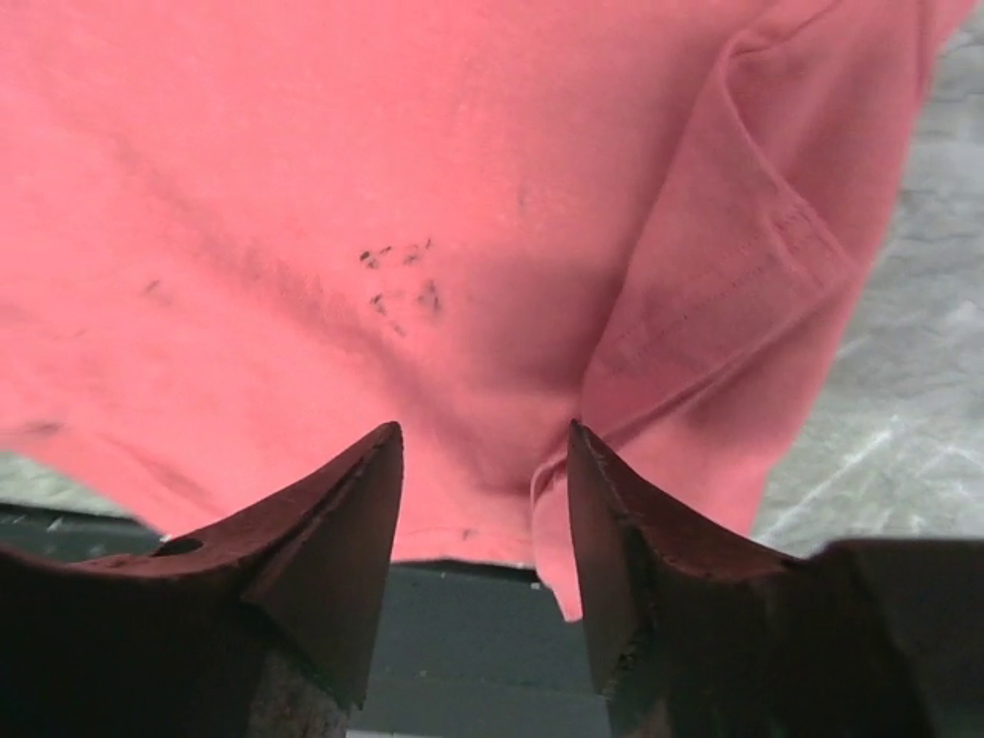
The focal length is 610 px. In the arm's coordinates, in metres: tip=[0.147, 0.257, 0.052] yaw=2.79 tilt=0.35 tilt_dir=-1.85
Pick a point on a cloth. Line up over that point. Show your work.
Cloth: at (302, 223)
Where the gripper would land: (491, 356)
Offset right in the image: about -0.052 m
Offset up in the image: about 0.042 m
Image right, in the arm's axes = (cos(yaw), sin(yaw)) = (cos(2.79), sin(2.79)) = (-0.939, 0.344)
Image up, in the arm's axes = (-sin(yaw), cos(yaw)) = (-0.344, -0.939)
Move = offset right * image right + offset up * image up = -0.052 * (-0.939, 0.344) + 0.042 * (-0.344, -0.939) = (0.034, -0.057) m
New position = tip + move = (0.147, 0.257) + (0.034, -0.057) = (0.181, 0.200) m
Length of the move = sqrt(0.034^2 + (-0.057)^2) = 0.066 m
Lined up to begin with (within 0.02 m)? 0.066 >= 0.02, so no
